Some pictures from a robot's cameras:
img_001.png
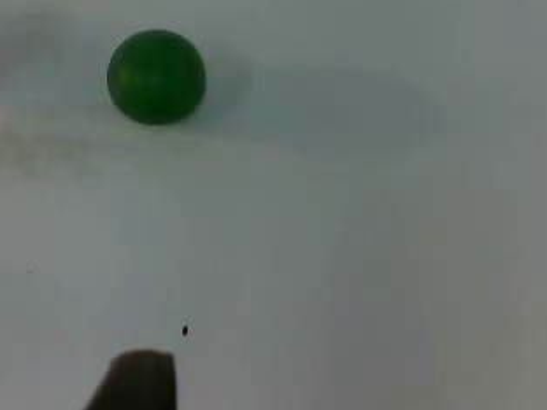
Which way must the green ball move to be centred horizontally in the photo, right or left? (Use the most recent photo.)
right
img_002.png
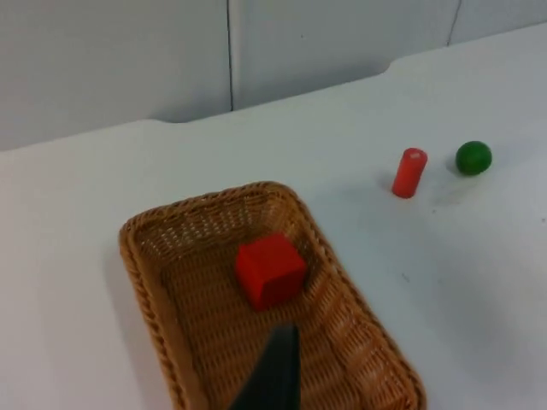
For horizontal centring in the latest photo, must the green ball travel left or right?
left
